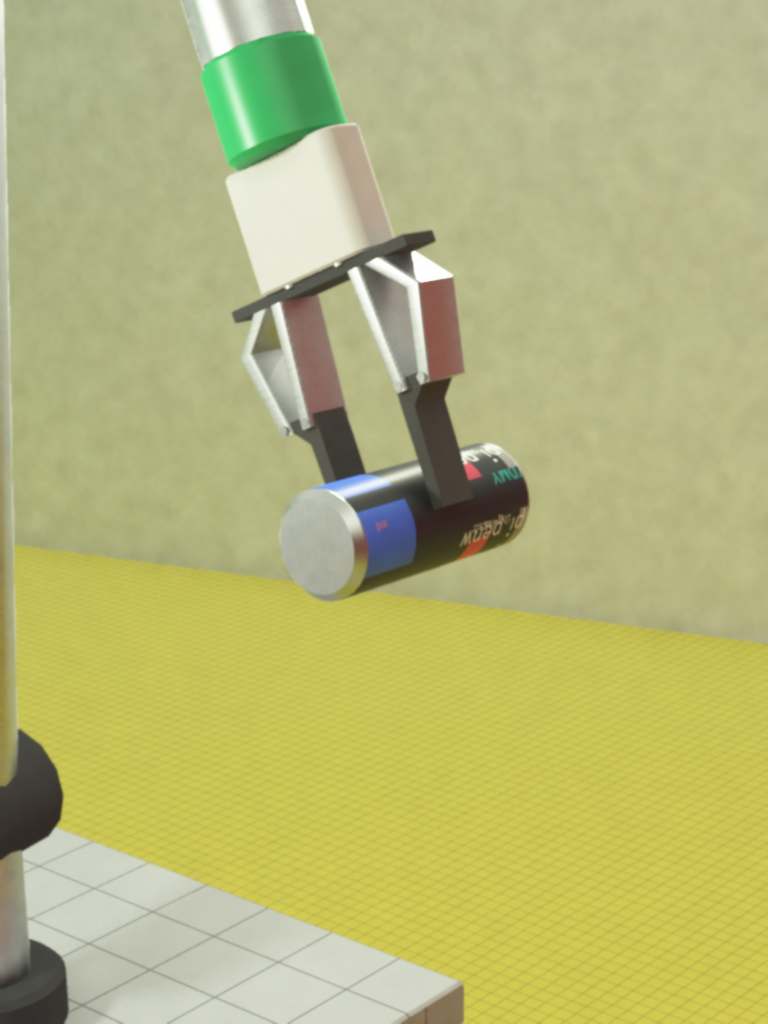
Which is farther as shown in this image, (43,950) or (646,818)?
(646,818)

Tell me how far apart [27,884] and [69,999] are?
168mm

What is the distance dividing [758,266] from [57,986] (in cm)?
322.4

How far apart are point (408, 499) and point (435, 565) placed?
4.4 centimetres

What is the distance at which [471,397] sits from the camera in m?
4.615

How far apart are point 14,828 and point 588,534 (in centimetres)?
340.7

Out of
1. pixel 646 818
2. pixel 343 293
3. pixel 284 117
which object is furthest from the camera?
pixel 343 293

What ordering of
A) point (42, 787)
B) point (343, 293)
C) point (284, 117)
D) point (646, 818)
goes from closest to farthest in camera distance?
point (284, 117)
point (42, 787)
point (646, 818)
point (343, 293)

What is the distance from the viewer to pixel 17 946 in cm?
126.3

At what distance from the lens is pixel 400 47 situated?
4.476 meters

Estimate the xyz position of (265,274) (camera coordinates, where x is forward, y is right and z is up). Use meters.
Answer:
(1.053, -0.058, 0.115)

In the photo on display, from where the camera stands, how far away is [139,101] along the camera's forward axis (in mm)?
4783

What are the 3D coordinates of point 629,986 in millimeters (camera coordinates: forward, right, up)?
(3099, 351, -678)

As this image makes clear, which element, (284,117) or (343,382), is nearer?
(284,117)

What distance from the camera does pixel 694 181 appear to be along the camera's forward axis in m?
4.275

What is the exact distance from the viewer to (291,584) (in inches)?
193.48

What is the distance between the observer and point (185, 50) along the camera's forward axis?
4.699 meters

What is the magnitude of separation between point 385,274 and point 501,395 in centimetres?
358.7

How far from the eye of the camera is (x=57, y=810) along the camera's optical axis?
4.160 feet

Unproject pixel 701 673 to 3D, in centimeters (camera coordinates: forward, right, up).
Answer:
(430.7, 63.0, -32.1)

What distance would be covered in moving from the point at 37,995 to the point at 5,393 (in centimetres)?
35.5

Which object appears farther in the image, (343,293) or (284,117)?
(343,293)

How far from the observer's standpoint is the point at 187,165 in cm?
477.2
